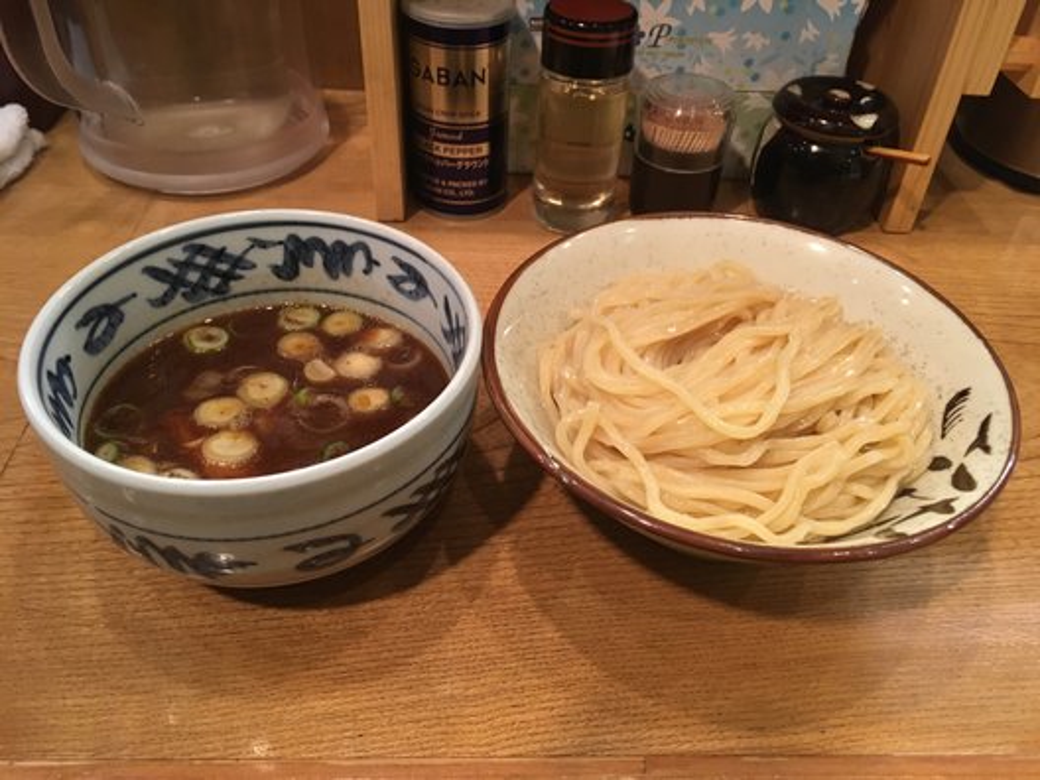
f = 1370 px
The camera is separated from the black jar with lid by 703 mm.
The estimated width of the black jar with lid is 80 mm.
